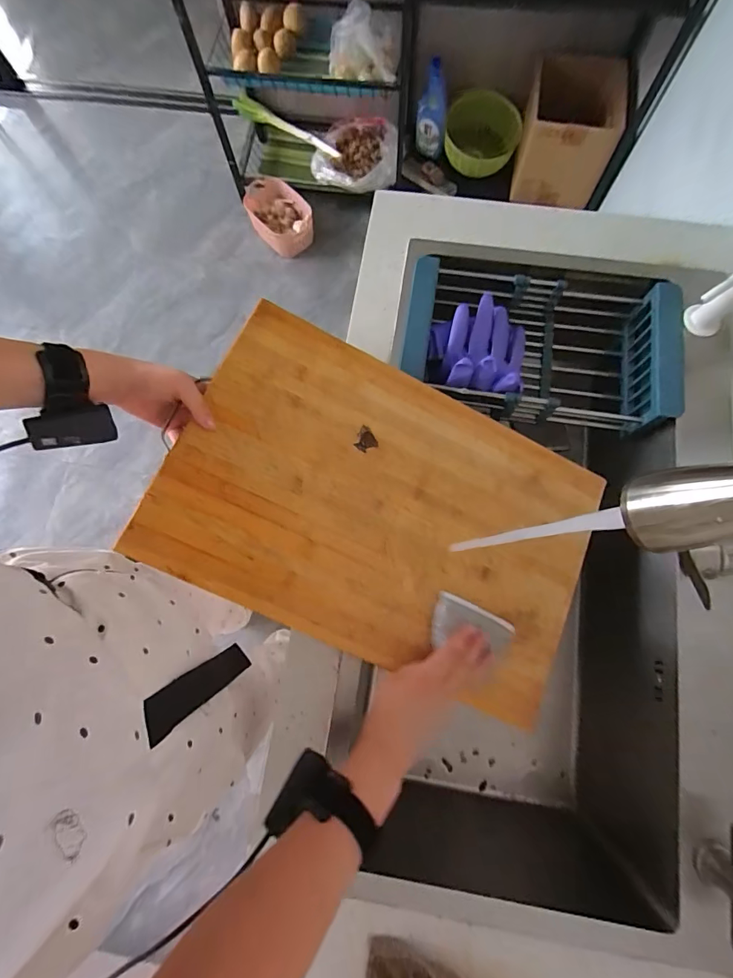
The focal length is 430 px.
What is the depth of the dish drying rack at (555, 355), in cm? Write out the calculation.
Opposite edges: (403, 334), (684, 366)
Physical size ≈ 38.8 cm
Size in the image = √((684 - 403)² + (366 - 334)²) = 283 px
Distance = focal length · physical size / size in the image = 430 · 38.8 / 283 = 59.0 cm
